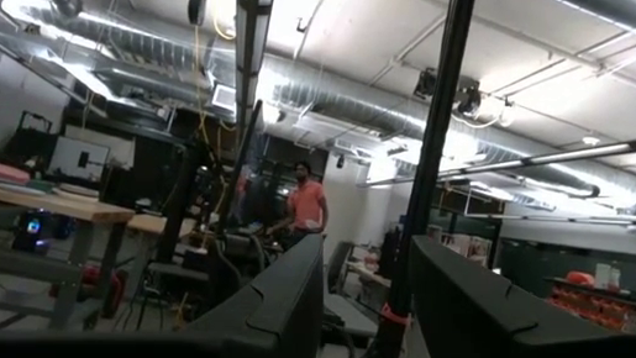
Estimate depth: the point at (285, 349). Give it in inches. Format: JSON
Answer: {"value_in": 2.5}
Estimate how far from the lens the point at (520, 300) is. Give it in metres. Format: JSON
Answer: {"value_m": 0.066}
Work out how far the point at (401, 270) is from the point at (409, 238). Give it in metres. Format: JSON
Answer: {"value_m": 0.064}
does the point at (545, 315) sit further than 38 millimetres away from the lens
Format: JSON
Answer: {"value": true}
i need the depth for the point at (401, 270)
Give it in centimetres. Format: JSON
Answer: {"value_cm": 76.8}
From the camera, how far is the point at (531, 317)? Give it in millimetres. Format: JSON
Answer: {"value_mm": 60}
